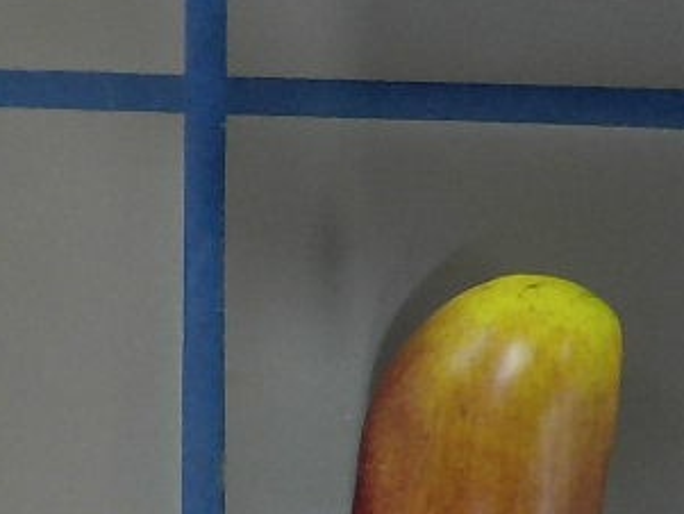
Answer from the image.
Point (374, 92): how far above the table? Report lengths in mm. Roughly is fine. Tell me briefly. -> Measured up from the table, point (374, 92) is at 0mm.
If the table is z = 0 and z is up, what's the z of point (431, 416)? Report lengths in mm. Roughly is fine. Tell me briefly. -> Relative to the table, the height of point (431, 416) is 38mm.
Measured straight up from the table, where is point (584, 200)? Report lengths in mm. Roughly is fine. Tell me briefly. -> Point (584, 200) is 0mm above the table.
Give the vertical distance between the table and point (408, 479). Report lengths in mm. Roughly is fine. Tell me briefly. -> Point (408, 479) is 39mm above the table.
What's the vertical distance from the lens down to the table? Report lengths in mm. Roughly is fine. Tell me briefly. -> The camera is 279mm above the table.
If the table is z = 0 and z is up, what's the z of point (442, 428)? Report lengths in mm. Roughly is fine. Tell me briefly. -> Relative to the table, the height of point (442, 428) is 39mm.
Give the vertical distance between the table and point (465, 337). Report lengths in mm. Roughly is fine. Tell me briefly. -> Measured up from the table, point (465, 337) is at 32mm.
